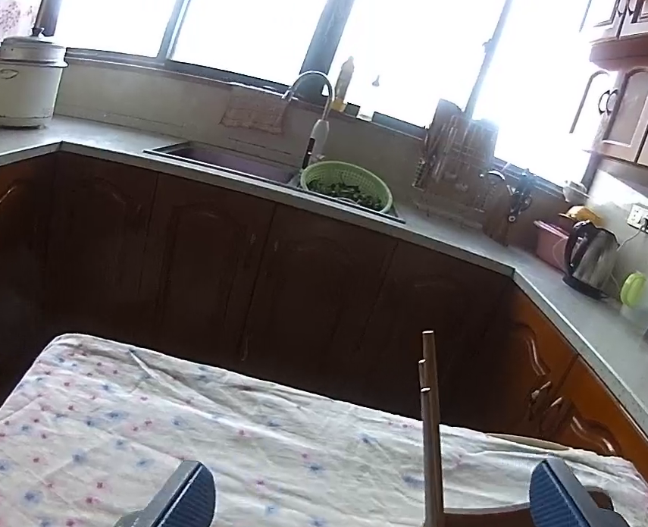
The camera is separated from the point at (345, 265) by 4.3 feet.
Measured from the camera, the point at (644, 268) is 4.6 feet away.
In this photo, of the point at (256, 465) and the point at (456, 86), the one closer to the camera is the point at (256, 465).
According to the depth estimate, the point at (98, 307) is 4.5 feet from the camera.
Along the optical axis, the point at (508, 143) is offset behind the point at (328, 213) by 2.1 feet.
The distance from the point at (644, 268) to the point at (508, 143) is 2.7 feet.
